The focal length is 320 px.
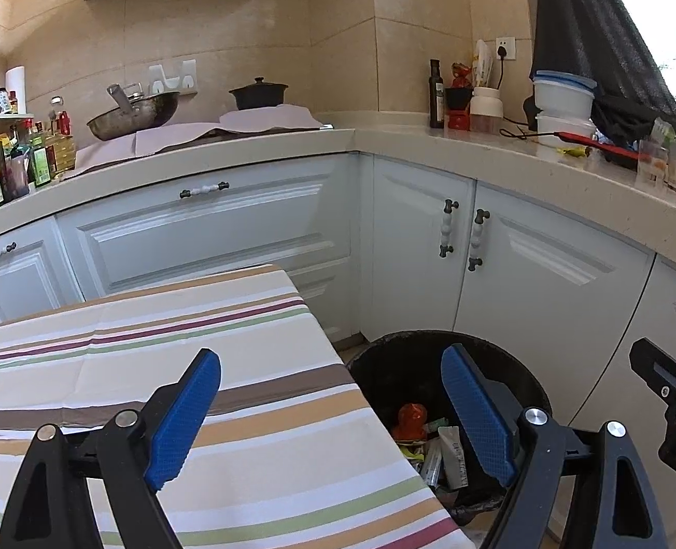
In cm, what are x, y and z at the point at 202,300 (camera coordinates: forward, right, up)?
(40.9, -18.5, -3.7)

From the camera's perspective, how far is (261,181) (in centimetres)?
73.8

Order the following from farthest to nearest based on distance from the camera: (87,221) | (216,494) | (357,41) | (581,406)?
(357,41)
(87,221)
(581,406)
(216,494)

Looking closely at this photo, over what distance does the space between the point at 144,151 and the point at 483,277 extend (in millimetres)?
794

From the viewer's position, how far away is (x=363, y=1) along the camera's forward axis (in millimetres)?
729

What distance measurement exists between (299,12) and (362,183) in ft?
2.971

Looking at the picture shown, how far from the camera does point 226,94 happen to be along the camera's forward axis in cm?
105.2

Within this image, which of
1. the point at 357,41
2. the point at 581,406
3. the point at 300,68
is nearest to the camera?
the point at 581,406

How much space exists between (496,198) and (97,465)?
1.887 feet

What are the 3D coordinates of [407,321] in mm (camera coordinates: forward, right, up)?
(836, 186, -128)

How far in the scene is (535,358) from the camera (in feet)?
1.554

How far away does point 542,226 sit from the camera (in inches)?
16.37

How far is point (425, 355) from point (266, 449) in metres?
0.296

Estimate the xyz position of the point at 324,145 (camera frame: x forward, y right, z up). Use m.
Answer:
(0.758, -0.032, 0.325)

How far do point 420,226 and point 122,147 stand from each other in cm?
78.9

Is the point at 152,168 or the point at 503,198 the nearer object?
the point at 503,198

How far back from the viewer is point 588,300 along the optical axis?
36.3 cm

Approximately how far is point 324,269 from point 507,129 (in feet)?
2.448

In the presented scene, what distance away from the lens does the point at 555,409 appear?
43.6 centimetres

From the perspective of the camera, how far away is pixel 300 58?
111.2 centimetres

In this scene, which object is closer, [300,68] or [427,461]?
[427,461]

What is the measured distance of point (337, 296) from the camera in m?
1.014

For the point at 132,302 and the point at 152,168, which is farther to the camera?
the point at 152,168
